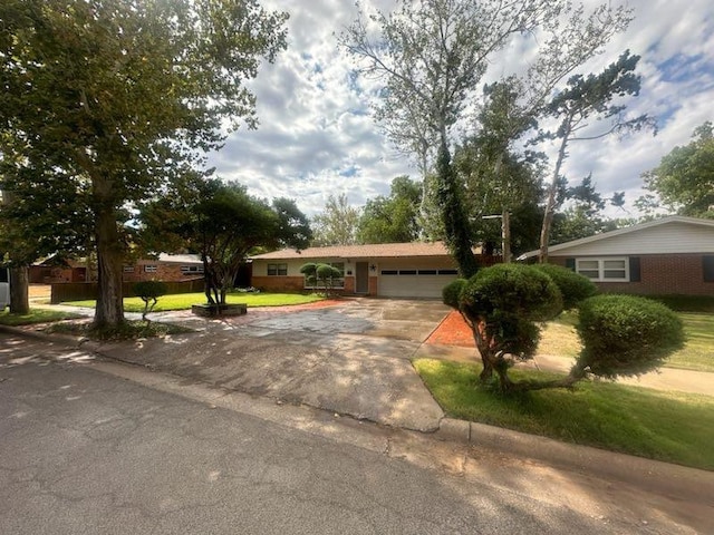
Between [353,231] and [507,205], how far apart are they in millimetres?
27000

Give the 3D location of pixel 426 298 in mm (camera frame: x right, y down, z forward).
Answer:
(4299, 1892, 19172)

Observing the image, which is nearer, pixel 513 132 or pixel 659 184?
pixel 513 132

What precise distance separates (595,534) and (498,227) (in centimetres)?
2126

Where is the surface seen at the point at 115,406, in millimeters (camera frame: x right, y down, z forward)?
(-3110, 1788, 4004)

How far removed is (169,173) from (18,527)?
8275 millimetres

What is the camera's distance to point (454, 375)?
4.81 meters

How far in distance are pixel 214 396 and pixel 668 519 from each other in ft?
15.7

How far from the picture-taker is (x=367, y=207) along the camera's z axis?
37156 millimetres

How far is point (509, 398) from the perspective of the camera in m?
3.85

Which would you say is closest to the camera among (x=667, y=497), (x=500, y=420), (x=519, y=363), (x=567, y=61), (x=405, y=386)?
(x=667, y=497)

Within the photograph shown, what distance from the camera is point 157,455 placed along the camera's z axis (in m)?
2.89

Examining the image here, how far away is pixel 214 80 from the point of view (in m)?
9.72

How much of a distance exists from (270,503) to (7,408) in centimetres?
410

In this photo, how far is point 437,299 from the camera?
18703 millimetres

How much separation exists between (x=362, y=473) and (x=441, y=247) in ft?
56.1

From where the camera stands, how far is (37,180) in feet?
24.7

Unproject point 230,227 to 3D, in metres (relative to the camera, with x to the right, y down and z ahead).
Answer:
(-4.39, -1.37, 10.77)

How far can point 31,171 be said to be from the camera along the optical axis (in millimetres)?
7535

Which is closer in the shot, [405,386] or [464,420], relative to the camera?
[464,420]

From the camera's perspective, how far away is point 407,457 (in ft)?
9.75

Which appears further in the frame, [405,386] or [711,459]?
[405,386]

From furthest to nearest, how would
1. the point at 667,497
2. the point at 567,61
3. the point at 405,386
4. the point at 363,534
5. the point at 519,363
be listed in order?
the point at 567,61 > the point at 519,363 > the point at 405,386 > the point at 667,497 > the point at 363,534
